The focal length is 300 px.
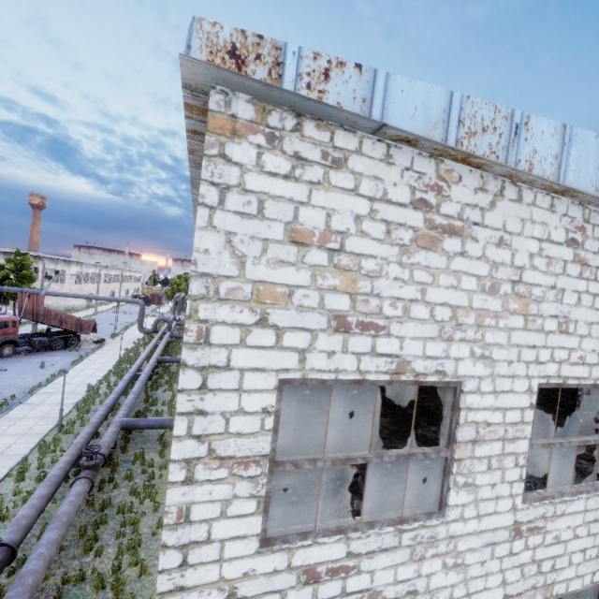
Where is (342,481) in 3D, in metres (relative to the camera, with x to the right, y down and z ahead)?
(0.99, 4.22, 6.95)

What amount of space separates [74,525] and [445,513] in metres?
12.5

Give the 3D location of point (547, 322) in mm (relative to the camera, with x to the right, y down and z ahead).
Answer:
(4148, 383, 5000)

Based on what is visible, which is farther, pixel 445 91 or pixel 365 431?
pixel 365 431

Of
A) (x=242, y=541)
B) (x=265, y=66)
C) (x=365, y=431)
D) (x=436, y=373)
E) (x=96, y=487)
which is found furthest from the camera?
(x=96, y=487)

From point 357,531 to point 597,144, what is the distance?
22.4 feet

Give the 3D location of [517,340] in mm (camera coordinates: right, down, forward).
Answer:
(3485, 652, 4797)

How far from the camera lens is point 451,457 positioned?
14.9ft

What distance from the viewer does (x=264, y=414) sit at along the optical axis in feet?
11.6

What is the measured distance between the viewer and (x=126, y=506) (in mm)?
11297

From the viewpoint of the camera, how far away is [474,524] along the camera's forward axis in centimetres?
474

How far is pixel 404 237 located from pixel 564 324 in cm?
357

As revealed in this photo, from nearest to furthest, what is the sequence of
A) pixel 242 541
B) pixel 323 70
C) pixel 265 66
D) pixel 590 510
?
pixel 265 66, pixel 323 70, pixel 242 541, pixel 590 510

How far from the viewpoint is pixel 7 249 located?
173ft

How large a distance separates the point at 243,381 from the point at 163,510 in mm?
11754

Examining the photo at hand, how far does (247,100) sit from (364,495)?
24.5ft

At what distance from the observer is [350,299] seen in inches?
150

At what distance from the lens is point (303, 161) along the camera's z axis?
11.5 feet

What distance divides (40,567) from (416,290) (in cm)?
1131

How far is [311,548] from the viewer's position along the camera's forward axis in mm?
3842

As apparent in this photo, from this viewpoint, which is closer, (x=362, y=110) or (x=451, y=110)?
(x=362, y=110)

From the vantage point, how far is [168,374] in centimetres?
2684

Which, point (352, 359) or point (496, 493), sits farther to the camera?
point (496, 493)
